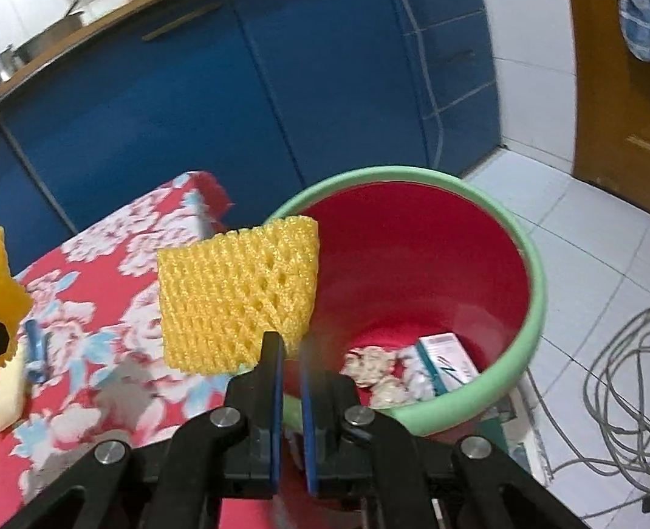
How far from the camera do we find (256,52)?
2.027 feet

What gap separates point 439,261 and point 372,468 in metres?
0.329

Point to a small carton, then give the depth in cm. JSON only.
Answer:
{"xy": [448, 362], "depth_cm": 40.5}

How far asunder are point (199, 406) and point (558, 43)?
3.820 feet

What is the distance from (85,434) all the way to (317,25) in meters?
0.771

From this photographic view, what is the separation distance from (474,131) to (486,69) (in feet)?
0.692

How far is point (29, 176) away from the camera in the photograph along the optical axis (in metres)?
0.493

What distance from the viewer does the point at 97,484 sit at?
0.052 m

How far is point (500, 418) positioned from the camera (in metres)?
0.386

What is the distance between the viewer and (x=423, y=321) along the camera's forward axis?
449 mm

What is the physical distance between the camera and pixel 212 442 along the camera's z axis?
69 mm

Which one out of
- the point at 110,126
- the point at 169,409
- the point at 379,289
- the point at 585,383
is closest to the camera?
the point at 169,409

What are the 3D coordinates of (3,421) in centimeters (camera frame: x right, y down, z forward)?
(-27.3, 14.3, 21.2)

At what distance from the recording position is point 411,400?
40.5 centimetres

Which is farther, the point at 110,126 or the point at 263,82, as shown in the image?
the point at 263,82

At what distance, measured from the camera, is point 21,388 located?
235 mm

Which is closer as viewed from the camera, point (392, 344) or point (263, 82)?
point (392, 344)

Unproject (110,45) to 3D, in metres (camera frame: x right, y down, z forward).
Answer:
(-0.352, -0.366, 0.470)
